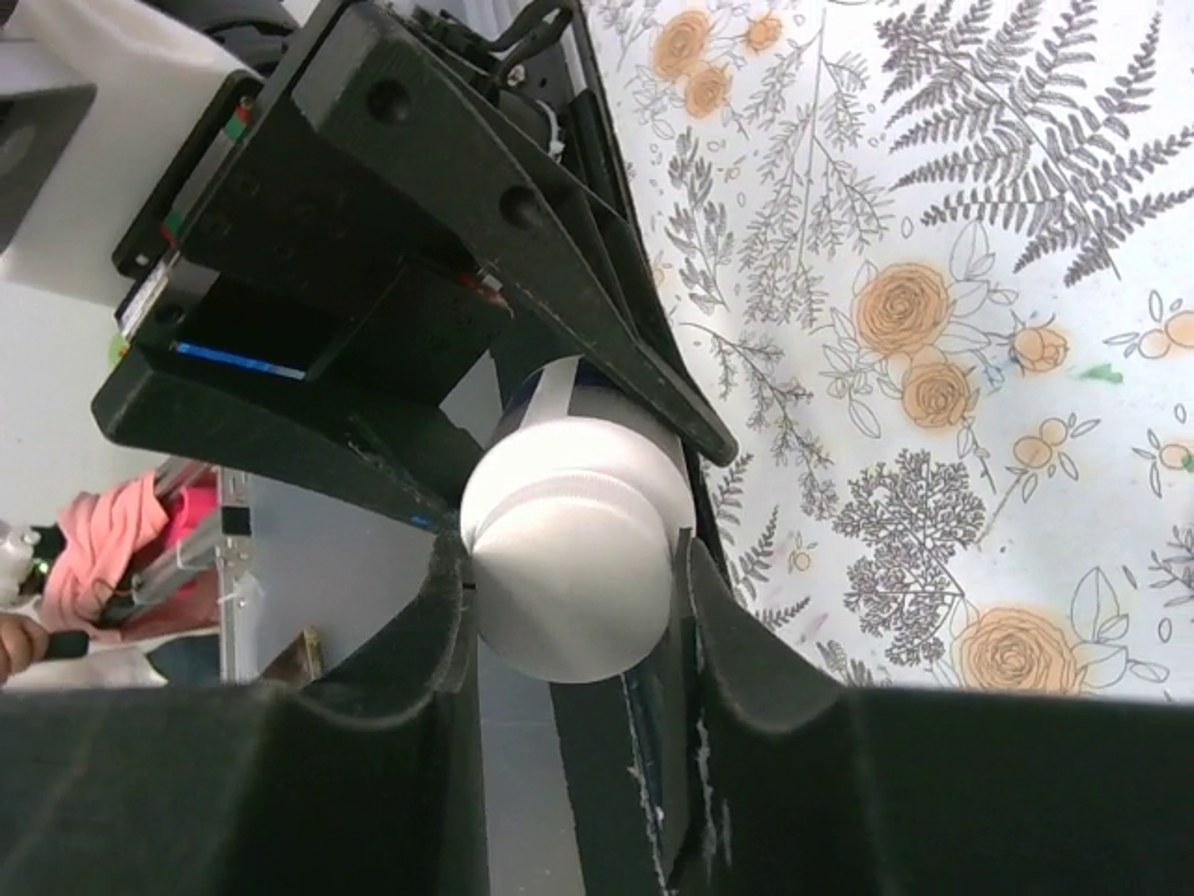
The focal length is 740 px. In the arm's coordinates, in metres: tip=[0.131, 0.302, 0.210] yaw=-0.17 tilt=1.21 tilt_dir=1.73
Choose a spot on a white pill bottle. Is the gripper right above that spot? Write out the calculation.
White pill bottle: pixel (579, 508)
Where the gripper would land: (914, 584)
Error right in the image ~ 0.013 m (measured in the arm's xy plane; from this camera angle, the point appears left of the landing spot)
Error up in the image ~ 0.005 m
Image right, in the arm's axes = (cos(yaw), sin(yaw)) = (cos(-0.17), sin(-0.17)) = (0.986, -0.169)
Image up, in the arm's axes = (-sin(yaw), cos(yaw)) = (0.169, 0.986)
Move = error right * image right + error up * image up = 0.013 * (0.986, -0.169) + 0.005 * (0.169, 0.986) = (0.014, 0.003) m
Target = tip + move = (0.131, 0.302) + (0.014, 0.003) = (0.145, 0.305) m
Length of the move = sqrt(0.014**2 + 0.003**2) = 0.014 m
Lined up (within 0.02 m)? 0.014 < 0.02, so yes
